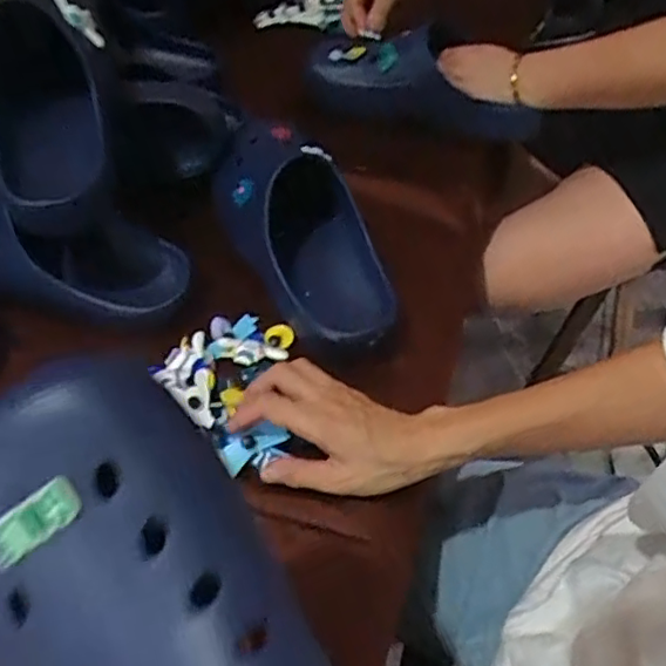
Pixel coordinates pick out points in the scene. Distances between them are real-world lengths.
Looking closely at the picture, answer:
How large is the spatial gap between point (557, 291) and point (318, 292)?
0.272 meters

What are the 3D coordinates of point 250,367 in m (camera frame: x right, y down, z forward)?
(-0.069, 0.029, 0.580)

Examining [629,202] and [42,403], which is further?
[629,202]

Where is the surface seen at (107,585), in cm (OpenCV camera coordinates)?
(-7.4, 8.3, 22.9)

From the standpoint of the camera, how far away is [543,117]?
72.7 cm

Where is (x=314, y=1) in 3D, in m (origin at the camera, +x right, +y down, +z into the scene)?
(-0.025, -0.448, 0.944)

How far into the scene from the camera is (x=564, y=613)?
0.473 metres

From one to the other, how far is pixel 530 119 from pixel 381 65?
169mm

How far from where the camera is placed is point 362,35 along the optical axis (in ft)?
2.628

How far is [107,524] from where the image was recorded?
22.7 centimetres

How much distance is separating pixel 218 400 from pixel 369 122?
0.368 m

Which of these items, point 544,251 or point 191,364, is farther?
point 544,251

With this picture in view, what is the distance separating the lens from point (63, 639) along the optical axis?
0.234 m

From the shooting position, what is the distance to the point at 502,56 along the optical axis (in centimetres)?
75.1

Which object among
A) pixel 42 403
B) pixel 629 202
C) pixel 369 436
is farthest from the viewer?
pixel 629 202

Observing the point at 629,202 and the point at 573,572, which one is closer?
the point at 573,572

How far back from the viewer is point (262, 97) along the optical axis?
2.877 feet

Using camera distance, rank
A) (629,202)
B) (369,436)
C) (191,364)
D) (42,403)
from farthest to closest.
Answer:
(629,202), (191,364), (369,436), (42,403)

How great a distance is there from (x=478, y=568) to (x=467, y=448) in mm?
157

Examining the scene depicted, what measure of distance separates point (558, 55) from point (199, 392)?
495 millimetres

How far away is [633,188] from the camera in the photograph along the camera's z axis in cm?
70.9

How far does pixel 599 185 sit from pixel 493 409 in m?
0.368

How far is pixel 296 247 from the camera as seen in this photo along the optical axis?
2.192 ft
